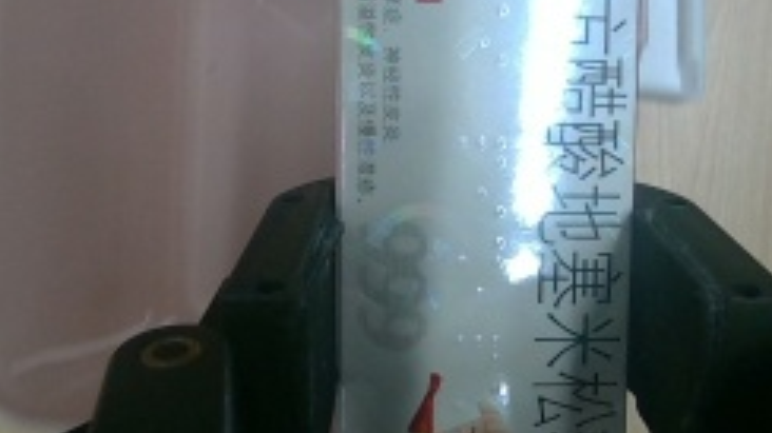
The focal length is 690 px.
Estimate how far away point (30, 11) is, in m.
0.304
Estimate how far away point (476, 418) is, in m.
0.092
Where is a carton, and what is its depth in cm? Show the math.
Pixel: (488, 197)
Edge pixels: (338, 213), (632, 216)
Span in pixels = sqrt((632 - 338)**2 + (216 - 213)**2) = 294 px
Actual span ~ 3.9 cm
Distance = focal length * actual span / span in pixels = 690 * 3.9 / 294 = 9.2 cm
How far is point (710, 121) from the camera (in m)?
0.280
